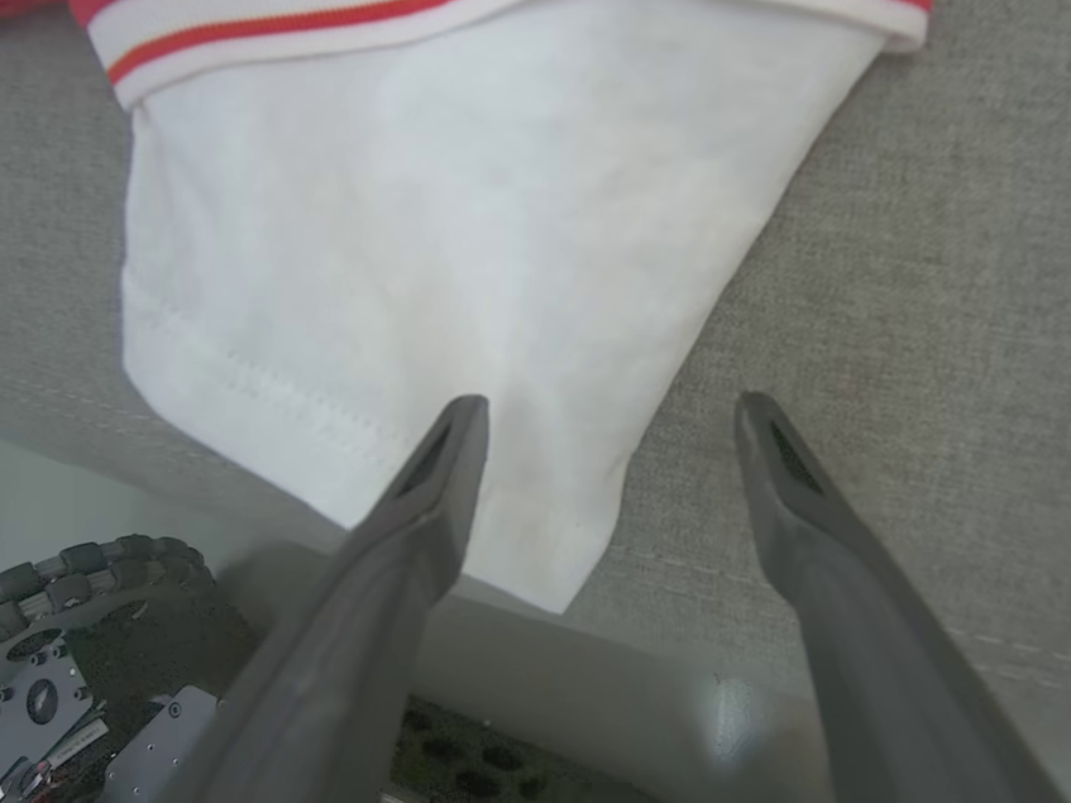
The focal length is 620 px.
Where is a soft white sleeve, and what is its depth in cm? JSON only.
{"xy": [444, 216], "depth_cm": 10.7}
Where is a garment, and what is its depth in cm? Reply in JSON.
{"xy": [483, 96], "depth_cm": 10.0}
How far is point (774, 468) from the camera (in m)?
0.087
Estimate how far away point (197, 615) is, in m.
0.413
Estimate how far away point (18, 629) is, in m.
0.330
